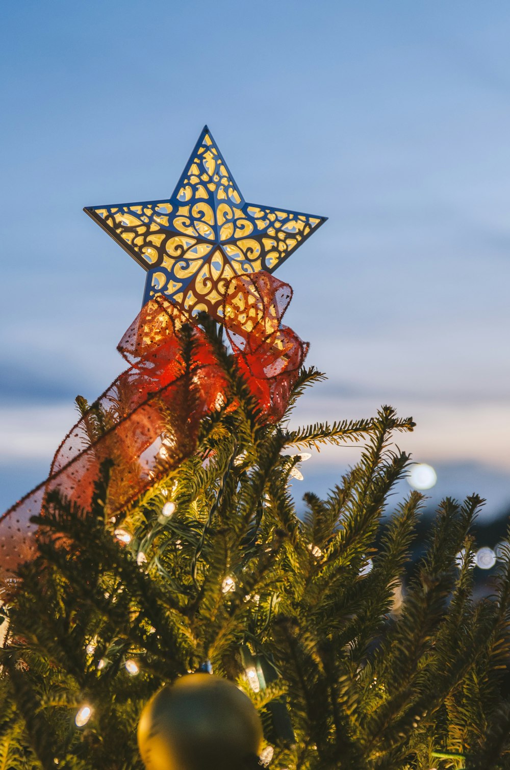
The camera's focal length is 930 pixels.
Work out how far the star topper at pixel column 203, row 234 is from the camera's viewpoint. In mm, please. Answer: 916 mm
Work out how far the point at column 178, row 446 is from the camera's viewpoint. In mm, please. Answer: 683 mm
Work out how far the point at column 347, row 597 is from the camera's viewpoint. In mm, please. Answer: 748 mm
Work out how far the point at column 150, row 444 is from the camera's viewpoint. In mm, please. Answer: 706 mm
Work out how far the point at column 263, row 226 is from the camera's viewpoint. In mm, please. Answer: 943 mm
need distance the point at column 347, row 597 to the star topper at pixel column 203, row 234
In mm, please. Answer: 384 mm
